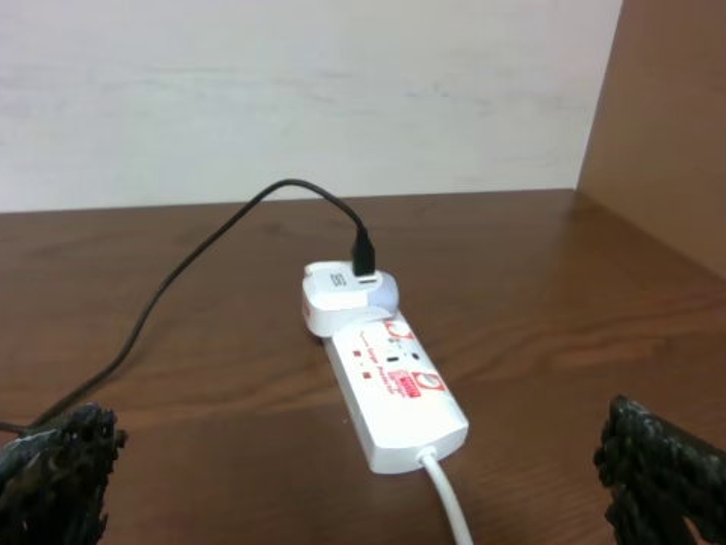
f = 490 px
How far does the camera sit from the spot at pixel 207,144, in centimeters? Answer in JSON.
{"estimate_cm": 55.4}
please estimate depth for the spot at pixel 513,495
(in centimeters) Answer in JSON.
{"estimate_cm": 27.6}
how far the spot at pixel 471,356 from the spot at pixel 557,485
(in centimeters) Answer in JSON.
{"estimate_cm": 11.5}
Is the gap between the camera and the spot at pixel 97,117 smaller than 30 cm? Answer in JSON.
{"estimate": false}
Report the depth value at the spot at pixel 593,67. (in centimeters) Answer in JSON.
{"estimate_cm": 64.8}
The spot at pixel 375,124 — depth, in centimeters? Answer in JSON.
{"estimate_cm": 60.1}
